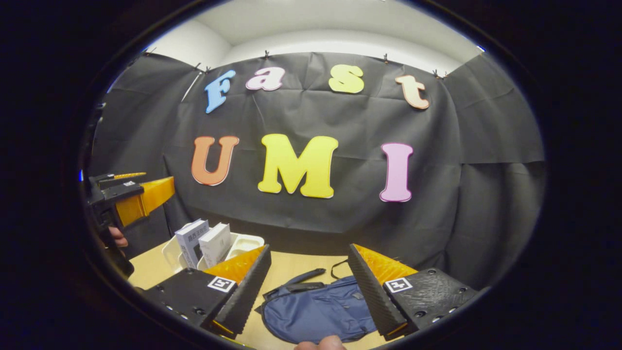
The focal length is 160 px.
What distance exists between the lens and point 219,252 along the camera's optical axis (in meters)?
0.424

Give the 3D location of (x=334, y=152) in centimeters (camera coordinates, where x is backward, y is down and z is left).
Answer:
(-67.3, -18.7, -11.5)

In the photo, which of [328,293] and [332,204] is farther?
[332,204]

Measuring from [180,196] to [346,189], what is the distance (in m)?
0.999

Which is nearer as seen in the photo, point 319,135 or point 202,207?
point 319,135

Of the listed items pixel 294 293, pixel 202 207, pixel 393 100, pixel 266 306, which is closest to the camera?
pixel 266 306

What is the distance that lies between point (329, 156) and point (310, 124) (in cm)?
19.2

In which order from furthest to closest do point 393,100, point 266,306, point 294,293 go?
point 393,100 → point 294,293 → point 266,306

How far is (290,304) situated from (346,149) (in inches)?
27.97

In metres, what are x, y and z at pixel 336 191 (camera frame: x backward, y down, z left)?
(-0.689, 0.007, -0.125)

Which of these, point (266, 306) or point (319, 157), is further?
point (319, 157)

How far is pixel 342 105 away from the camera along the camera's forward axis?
0.641m

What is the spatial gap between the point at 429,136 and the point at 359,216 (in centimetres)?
58.6

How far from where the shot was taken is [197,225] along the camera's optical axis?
43.4 cm

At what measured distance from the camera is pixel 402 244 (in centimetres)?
68.5

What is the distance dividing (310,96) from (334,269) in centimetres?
93.3

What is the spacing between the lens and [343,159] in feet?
2.201

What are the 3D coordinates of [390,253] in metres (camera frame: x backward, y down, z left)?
(-0.716, 0.390, -0.446)

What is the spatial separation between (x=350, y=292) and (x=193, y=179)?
1007mm

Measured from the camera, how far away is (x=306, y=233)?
720mm

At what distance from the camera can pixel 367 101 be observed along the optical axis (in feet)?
2.049

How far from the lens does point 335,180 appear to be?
685 millimetres

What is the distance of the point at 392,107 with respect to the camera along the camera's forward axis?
0.604 meters
